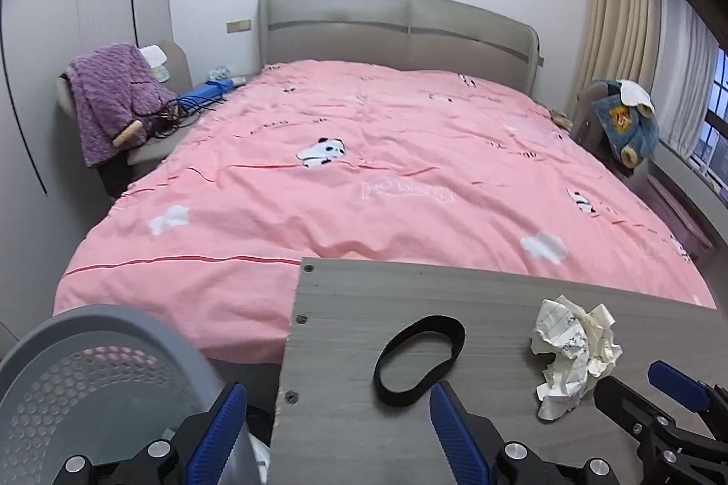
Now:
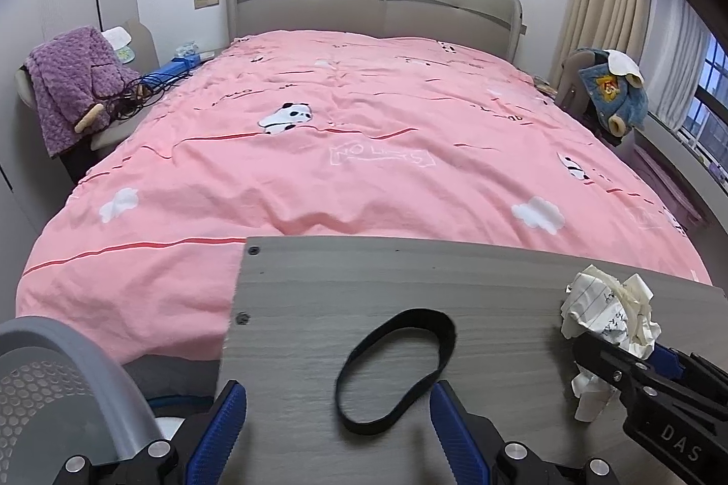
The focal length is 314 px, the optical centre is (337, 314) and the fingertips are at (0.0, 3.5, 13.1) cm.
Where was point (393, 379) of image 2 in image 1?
[416, 369]
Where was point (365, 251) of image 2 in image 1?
[396, 273]
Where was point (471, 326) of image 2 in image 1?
[478, 335]
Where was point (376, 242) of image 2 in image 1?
[404, 266]
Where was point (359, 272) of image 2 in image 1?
[392, 289]
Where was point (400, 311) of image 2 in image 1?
[423, 317]
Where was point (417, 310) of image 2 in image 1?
[436, 316]
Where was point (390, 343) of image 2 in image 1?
[414, 343]
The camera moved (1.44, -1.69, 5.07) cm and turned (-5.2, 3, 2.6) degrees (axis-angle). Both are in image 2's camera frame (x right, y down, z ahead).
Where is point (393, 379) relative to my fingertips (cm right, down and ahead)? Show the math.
Match in image 1: (416, 369)
Lens distortion: small
Corrected for the turn = (416, 369) rotated by (5.2, -3, -2.6) degrees = (400, 336)
Disparity in y = 336 − 379 = -43 px
Pixels from centre = 336 − 314 = 22 px
Depth = (focal length × move down − pixels from centre × move ahead) / disparity = (314 × (-1.69) − 22 × 5.07) / (-43) = (-530.66 − 111.54) / (-43) = -642.2 / (-43) = 14.9 cm
Right of the camera = (x − centre x) × depth / focal length = (393 − 337) × 14.9 / 314 = 2.7 cm
Down from the camera = (y − centre y) × depth / focal length = (379 − 314) × 14.9 / 314 = 3.1 cm
From the fingertips = (right, down, depth) − fingertips = (2.7, 3.1, 14.9) − (0.0, 3.5, 13.1) = (2.7, -0.4, 1.8) cm
Between the fingers? no
